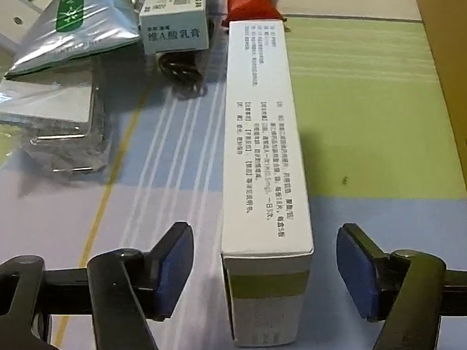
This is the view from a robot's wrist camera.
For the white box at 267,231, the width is 0.022 m.
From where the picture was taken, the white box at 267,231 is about 0.110 m away.
